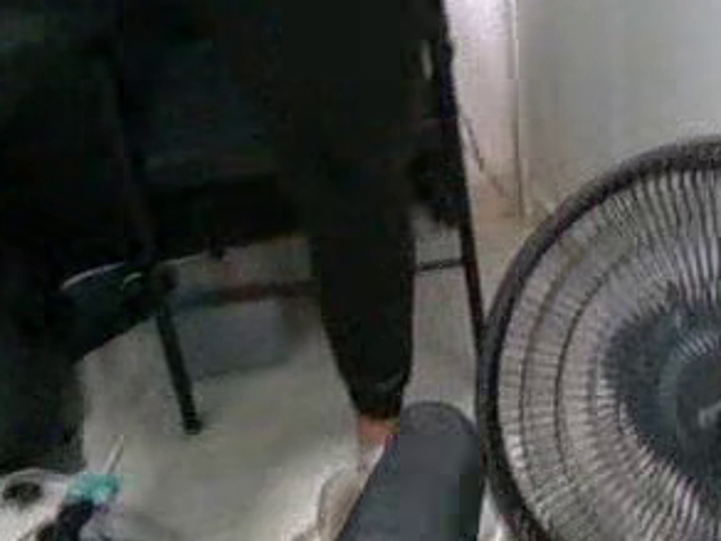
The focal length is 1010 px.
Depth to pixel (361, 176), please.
926 millimetres

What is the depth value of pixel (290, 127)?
885 millimetres

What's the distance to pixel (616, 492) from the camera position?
646 millimetres

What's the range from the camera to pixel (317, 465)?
1284 millimetres

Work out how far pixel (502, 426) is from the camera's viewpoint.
638 millimetres

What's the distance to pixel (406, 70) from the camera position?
873 millimetres

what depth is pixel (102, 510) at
1263 millimetres

